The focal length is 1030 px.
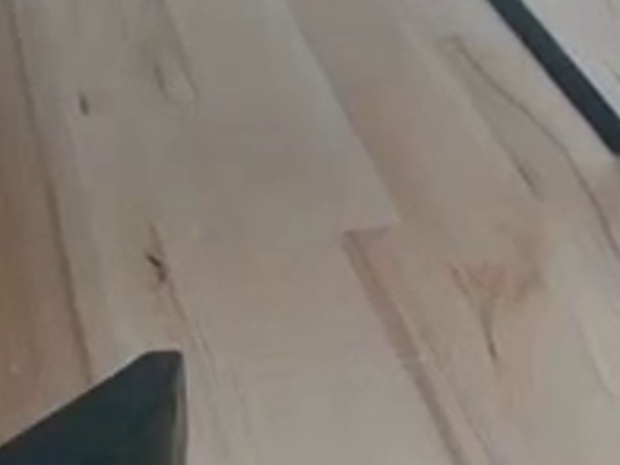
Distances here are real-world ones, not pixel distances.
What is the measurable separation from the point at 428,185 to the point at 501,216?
0.024m

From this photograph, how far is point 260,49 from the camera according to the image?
0.359 meters

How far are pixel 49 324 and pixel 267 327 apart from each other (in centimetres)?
5.7

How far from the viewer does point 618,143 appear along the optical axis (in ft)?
1.089

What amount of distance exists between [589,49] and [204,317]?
18.5 centimetres

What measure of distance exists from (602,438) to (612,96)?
0.142 meters

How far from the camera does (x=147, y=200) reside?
0.303 m

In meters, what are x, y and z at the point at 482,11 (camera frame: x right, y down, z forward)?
(0.065, -0.083, 0.384)

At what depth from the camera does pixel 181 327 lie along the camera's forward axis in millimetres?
270

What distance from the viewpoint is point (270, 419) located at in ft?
0.827

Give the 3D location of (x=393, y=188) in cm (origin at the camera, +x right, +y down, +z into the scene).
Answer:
(2.6, -1.4, 31.3)

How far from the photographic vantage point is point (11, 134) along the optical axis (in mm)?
320

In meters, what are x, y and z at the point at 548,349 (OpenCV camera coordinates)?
(0.063, 0.031, 0.272)

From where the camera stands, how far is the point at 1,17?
36.3cm

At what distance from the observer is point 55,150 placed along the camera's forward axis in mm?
316

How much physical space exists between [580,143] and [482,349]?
0.315ft

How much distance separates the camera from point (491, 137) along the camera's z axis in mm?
333
